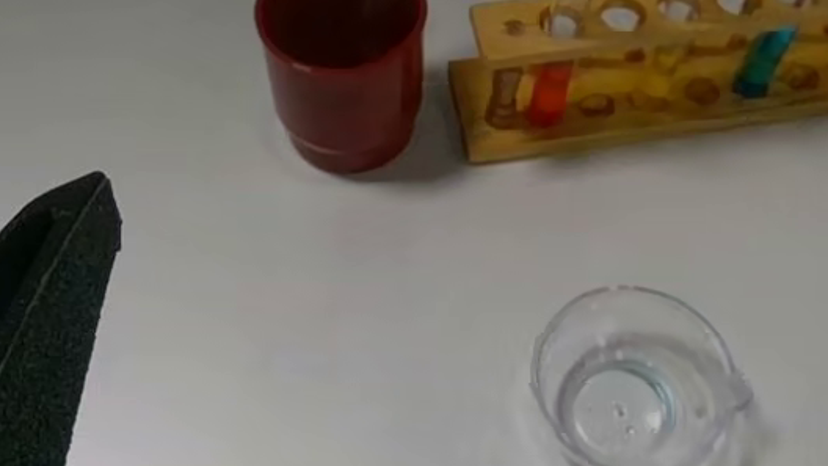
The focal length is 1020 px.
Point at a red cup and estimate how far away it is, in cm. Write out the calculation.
Location: (344, 7)
Edges: (267, 61), (422, 61)
Apparent size = 422 − 267 = 155 px
Actual size ≈ 7.2 cm
Depth = focal length × actual size / apparent size = 1020 × 7.2 / 155 = 47.4 cm
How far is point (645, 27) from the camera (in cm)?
47.3
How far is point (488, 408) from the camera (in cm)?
46.9
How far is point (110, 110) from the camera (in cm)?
55.1
